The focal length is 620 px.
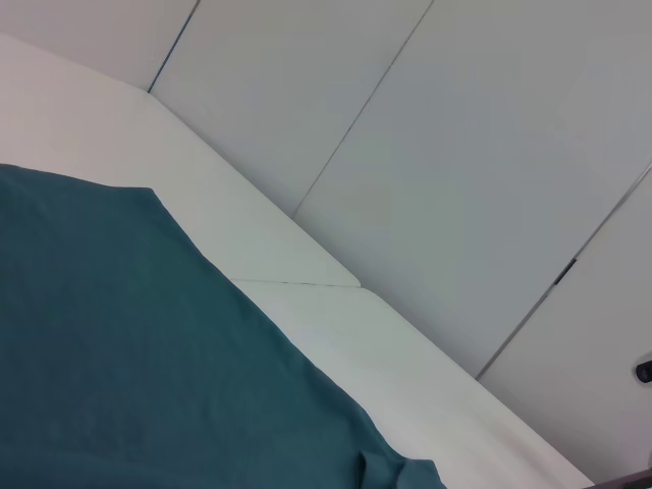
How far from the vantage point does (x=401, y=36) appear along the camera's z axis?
944 mm

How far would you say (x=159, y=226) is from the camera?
623 millimetres

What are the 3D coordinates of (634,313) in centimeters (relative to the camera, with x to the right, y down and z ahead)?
(38.4, 7.9, 76.5)

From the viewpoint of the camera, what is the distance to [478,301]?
0.861m

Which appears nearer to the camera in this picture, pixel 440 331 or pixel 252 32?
pixel 440 331

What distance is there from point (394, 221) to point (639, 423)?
1.348ft

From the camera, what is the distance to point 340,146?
0.989m

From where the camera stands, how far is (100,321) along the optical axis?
423 millimetres

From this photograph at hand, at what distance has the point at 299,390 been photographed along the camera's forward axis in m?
0.501

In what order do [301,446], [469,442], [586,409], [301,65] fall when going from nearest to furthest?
1. [301,446]
2. [469,442]
3. [586,409]
4. [301,65]

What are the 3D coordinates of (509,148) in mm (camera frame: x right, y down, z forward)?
(261, -138, 854)

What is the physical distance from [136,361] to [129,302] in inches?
2.85

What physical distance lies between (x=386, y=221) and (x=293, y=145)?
8.48 inches

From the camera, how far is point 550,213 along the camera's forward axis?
0.822 meters

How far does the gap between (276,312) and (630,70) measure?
1.773 feet

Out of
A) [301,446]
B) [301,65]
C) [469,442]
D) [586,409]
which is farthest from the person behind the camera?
[301,65]

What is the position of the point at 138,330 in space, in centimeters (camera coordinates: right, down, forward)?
(-12.8, 5.8, 44.0)

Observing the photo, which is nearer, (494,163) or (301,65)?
(494,163)

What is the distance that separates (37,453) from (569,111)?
74.9 cm

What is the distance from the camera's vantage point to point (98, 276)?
1.552 ft

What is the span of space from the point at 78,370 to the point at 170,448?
0.235ft

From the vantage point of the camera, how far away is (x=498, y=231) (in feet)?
2.802

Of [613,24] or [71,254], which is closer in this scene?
[71,254]
